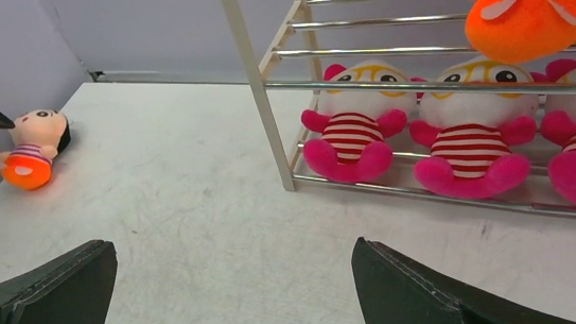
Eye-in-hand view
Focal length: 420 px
> To grab the stuffed toy at (x=523, y=15), should the gripper move toward the right or left side of the image?
A. left
B. right
B
> Which way, right or left, should a helper shove the stuffed toy at (x=523, y=15), as seen by the camera, so the gap between it and the gripper grows?
A. right
B. left
A
